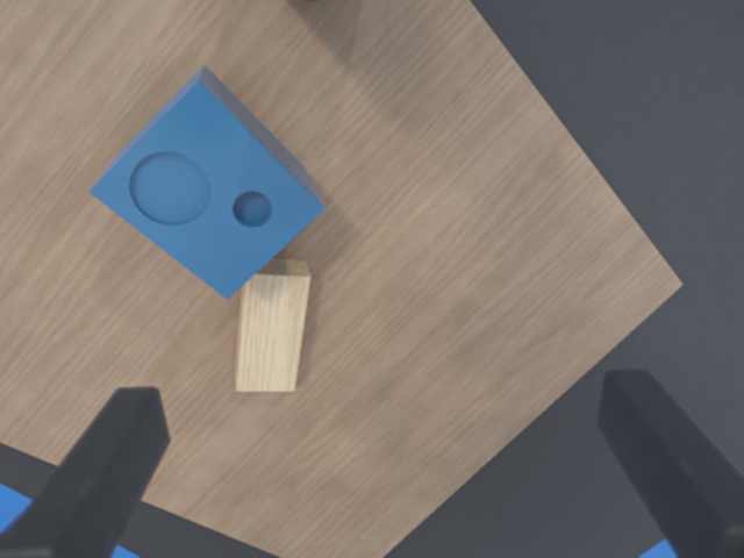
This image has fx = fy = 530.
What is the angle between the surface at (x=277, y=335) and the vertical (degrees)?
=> About 90 deg.
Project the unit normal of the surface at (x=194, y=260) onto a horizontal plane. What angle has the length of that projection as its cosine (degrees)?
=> About 90 deg.
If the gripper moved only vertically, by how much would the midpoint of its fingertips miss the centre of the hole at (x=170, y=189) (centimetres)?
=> About 5 cm.
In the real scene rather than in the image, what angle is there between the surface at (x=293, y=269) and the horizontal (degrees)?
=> About 90 deg.
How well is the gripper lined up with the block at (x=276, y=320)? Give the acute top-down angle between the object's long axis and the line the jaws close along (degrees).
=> About 78 deg.
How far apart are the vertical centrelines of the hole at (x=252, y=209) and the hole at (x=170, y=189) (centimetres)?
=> About 3 cm.
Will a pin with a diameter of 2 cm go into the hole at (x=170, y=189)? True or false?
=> True.
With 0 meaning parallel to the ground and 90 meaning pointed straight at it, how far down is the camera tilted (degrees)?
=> About 60 deg.
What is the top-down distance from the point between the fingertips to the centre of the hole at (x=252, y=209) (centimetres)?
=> About 2 cm.
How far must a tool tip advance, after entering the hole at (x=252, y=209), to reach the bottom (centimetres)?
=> About 1 cm.
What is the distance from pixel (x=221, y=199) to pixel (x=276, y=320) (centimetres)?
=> About 10 cm.
